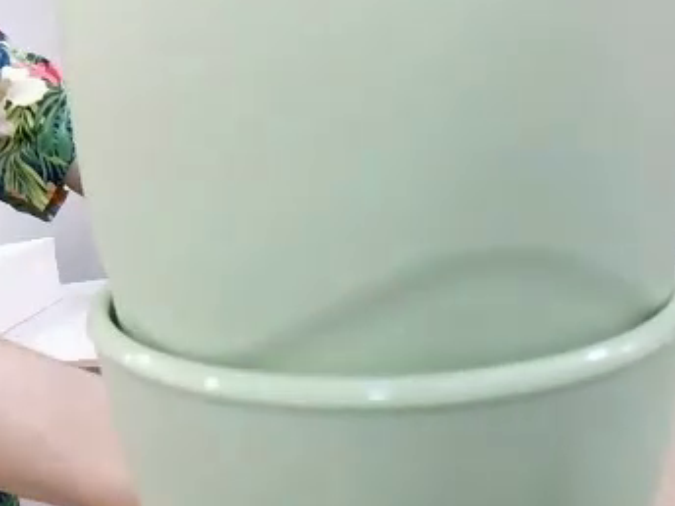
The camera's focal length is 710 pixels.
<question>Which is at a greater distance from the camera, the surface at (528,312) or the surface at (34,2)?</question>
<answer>the surface at (34,2)</answer>
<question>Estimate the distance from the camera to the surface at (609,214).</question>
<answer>roughly 64mm</answer>
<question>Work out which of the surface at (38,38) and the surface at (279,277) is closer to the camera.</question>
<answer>the surface at (279,277)</answer>
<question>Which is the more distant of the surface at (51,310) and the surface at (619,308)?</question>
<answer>the surface at (51,310)</answer>
